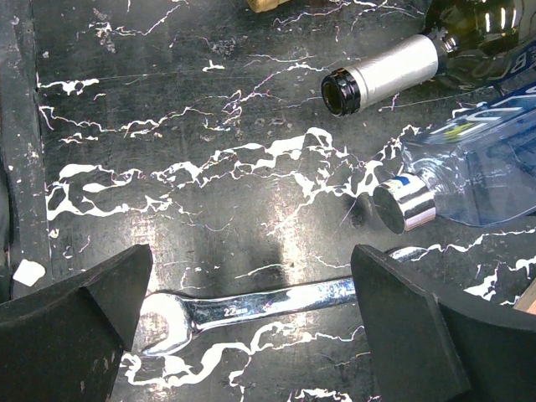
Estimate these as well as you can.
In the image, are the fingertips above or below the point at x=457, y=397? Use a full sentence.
The fingertips appear above the point at x=457, y=397 in the image.
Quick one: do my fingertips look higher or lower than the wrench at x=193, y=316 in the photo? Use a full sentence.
The fingertips are higher in the photo.
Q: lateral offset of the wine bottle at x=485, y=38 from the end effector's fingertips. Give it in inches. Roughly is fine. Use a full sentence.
Measured sideways from the fingers, the position of the wine bottle at x=485, y=38 is 6 inches to the right.
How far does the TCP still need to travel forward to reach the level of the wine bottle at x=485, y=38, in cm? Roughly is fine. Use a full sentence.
The axial distance from the jaws to the wine bottle at x=485, y=38 is 14 centimetres.
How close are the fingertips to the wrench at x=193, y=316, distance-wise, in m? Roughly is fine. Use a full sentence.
Distance from the claw tips to the wrench at x=193, y=316 is estimated at 0.13 metres.
